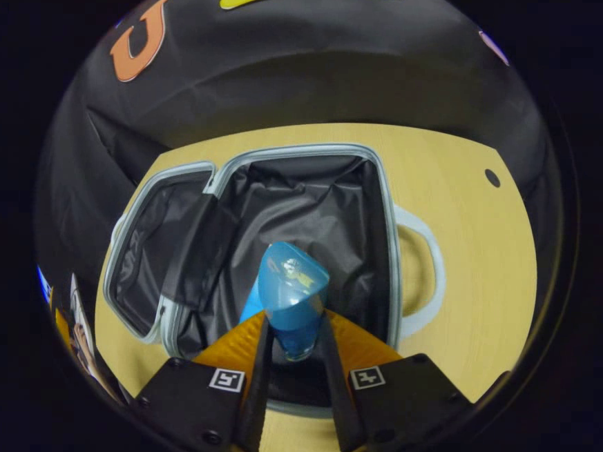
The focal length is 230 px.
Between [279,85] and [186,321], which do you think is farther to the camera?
[279,85]

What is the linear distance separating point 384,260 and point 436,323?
5.13 inches

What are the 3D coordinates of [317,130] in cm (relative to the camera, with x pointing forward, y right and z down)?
(43.0, 3.6, -23.6)

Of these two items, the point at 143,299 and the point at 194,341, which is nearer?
the point at 194,341

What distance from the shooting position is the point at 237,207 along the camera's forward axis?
291 mm

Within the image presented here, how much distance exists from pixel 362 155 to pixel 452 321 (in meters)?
0.256

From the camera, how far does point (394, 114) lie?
371mm

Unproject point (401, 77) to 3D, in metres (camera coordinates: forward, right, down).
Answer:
(0.282, 0.190, -0.312)

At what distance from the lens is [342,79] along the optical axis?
322 mm

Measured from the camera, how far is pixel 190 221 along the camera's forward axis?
0.239 metres

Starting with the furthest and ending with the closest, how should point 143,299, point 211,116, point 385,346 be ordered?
point 211,116 > point 143,299 > point 385,346

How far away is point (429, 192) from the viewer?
0.955 ft

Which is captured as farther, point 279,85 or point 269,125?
point 269,125

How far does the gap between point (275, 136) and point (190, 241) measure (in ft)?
1.136

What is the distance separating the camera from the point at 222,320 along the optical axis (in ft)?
0.724

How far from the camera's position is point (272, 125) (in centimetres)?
47.2

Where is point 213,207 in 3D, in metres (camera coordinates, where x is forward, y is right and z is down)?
(0.253, -0.108, -0.026)

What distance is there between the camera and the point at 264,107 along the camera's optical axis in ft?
1.406

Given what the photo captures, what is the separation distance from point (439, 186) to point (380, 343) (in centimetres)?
30.3

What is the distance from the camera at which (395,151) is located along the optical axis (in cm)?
34.9

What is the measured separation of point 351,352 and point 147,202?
44.2 centimetres

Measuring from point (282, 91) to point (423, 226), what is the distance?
404 millimetres

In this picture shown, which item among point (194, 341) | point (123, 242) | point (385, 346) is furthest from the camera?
point (123, 242)
